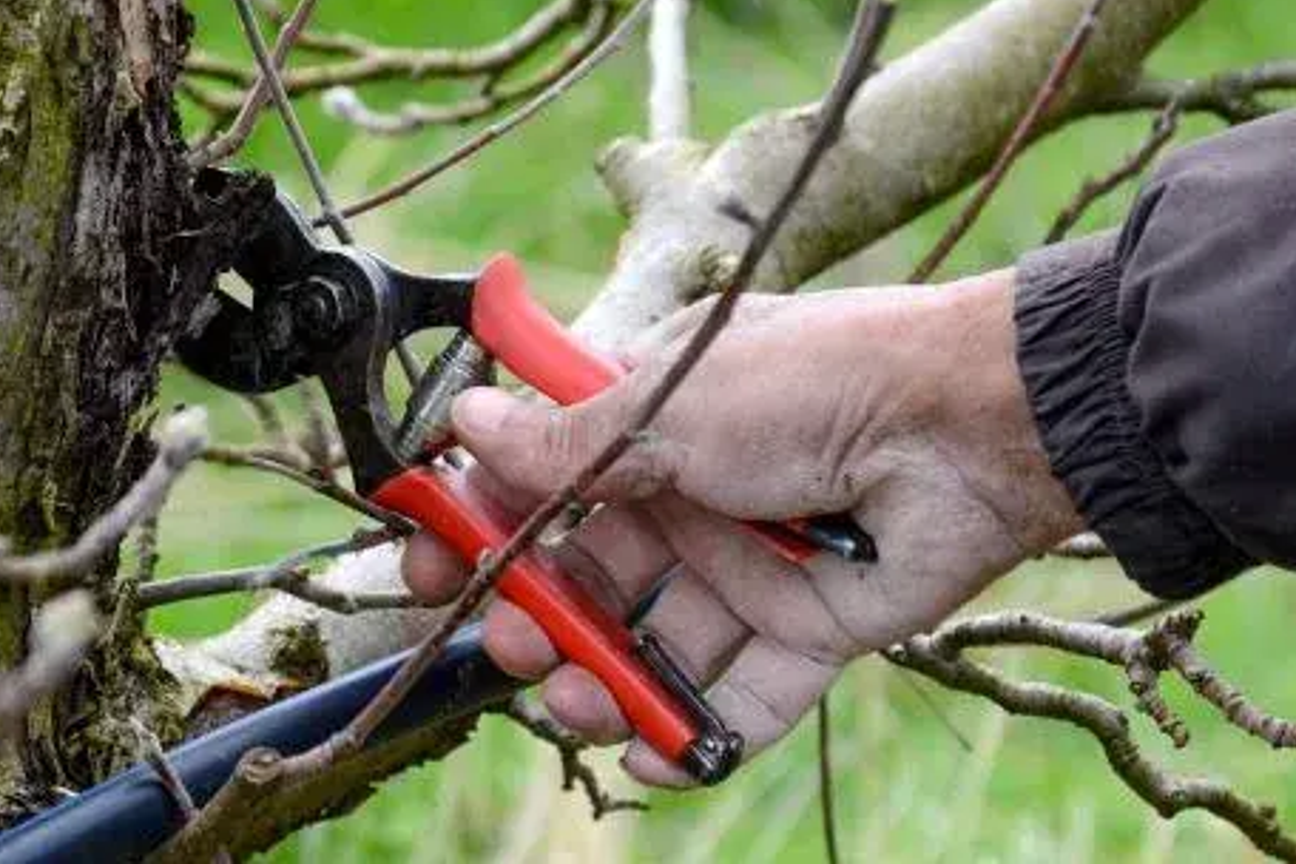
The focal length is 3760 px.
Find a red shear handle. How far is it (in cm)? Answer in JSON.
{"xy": [561, 618], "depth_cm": 101.5}
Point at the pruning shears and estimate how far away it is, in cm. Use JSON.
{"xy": [402, 450], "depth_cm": 101.7}
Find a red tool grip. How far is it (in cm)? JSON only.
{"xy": [564, 362], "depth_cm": 101.5}
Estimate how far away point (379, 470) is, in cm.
101.5
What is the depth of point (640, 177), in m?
1.274
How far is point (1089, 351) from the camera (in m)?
0.973
